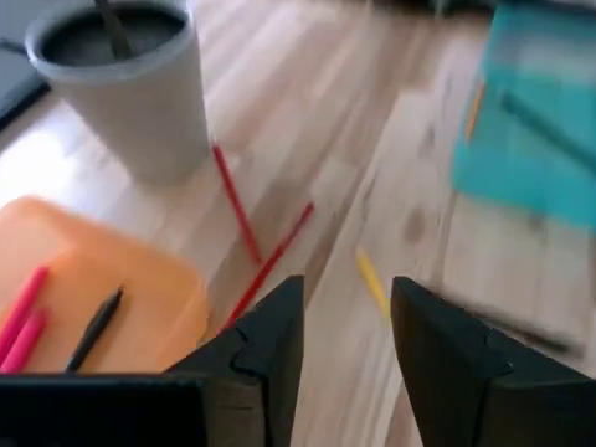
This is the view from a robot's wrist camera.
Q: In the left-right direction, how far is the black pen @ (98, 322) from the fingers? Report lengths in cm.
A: left by 18.8 cm
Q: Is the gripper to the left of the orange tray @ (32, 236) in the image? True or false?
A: false
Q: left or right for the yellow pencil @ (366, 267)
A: right
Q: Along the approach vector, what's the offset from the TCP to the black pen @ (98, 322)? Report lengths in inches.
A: 7.1 in
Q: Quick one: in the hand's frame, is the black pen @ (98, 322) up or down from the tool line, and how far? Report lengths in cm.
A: down by 12.7 cm
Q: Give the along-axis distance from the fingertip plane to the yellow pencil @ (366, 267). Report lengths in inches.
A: 8.9 in
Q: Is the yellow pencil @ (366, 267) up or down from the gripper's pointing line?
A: down
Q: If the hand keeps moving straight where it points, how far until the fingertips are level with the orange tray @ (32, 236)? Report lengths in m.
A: 0.233 m
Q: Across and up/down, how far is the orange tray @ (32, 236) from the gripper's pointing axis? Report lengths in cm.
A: left by 26.5 cm, down by 7.4 cm
